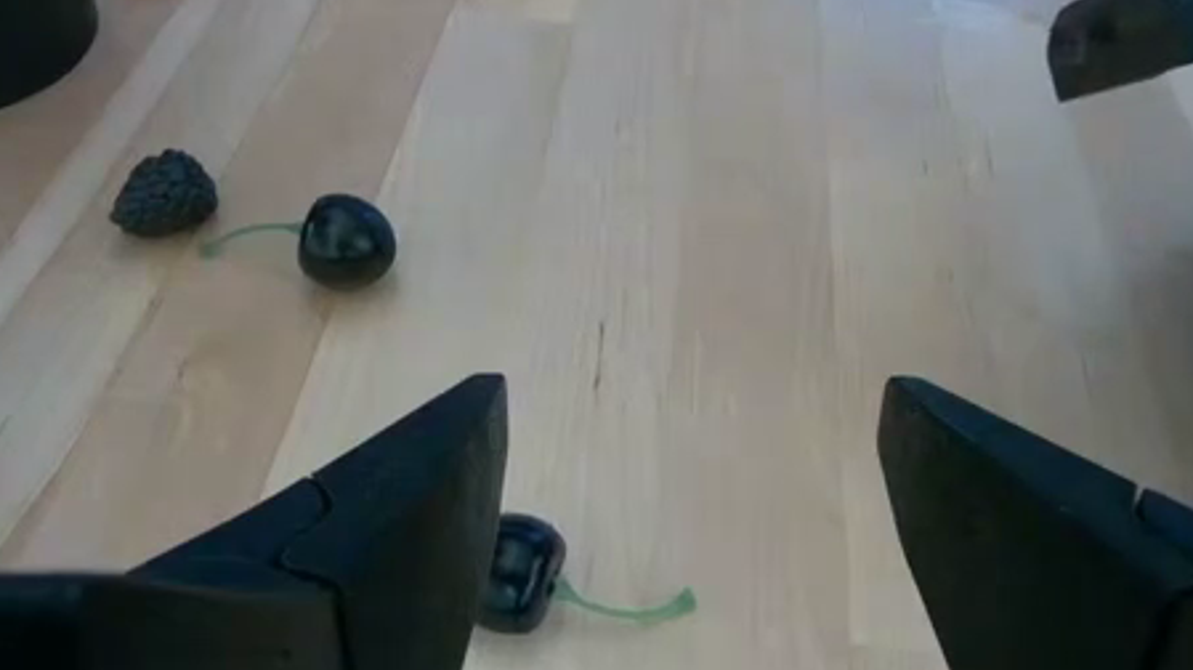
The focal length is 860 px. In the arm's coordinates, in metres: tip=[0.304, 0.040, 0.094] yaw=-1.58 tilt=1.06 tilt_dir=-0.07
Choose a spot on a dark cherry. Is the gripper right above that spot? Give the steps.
Dark cherry: at (516, 570)
Where the gripper would land: (623, 655)
Error right in the picture ≈ -0.024 m
Error up in the picture ≈ 0.011 m
Picture right, in the arm's axes = (cos(yaw), sin(yaw)) = (cos(-1.58), sin(-1.58)) = (-0.009, -1.000)
Picture up, in the arm's axes = (-sin(yaw), cos(yaw)) = (1.000, -0.009)
Move = error right * picture right + error up * picture up = -0.024 * (-0.009, -1.000) + 0.011 * (1.000, -0.009) = (0.011, 0.024) m
Goal = tip + move = (0.304, 0.040) + (0.011, 0.024) = (0.315, 0.064) m
Length of the move = sqrt(0.011^2 + 0.024^2) = 0.026 m
Lined up (within 0.02 m)? 0.026 >= 0.02, so no
